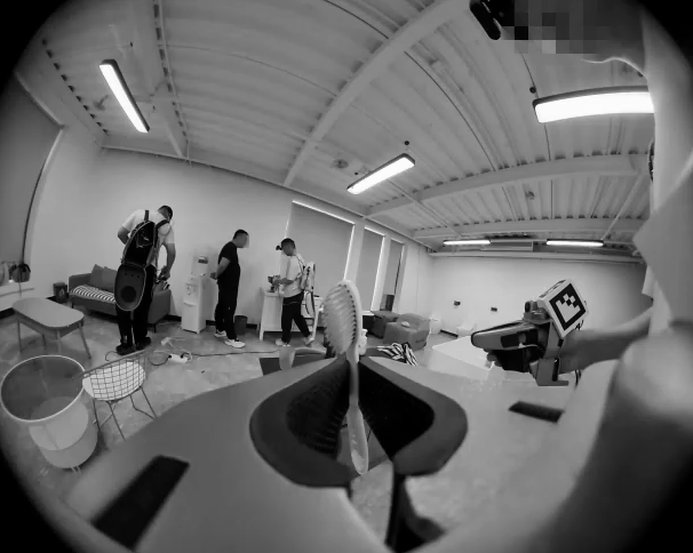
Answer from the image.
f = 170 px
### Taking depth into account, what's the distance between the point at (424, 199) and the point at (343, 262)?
7.0ft.

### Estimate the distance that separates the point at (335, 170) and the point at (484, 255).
14.0ft.

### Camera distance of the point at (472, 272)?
14.4ft.

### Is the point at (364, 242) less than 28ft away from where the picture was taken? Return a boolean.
True

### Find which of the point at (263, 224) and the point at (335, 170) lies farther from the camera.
The point at (263, 224).

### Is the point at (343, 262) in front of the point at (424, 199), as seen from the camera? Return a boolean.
False

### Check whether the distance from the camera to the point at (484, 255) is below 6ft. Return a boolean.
False

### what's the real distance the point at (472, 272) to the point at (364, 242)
11.0ft.

